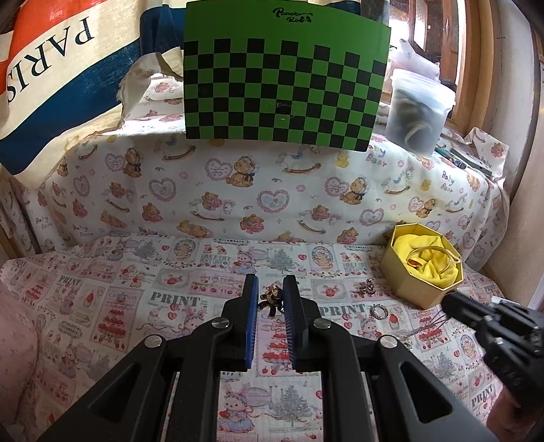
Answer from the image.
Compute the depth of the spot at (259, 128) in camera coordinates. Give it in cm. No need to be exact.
18
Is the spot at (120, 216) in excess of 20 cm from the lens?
Yep
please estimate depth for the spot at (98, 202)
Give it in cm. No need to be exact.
23
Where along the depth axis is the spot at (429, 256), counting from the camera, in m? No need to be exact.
0.26
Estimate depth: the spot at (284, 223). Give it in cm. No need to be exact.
27
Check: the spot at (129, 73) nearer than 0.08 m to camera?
Nope
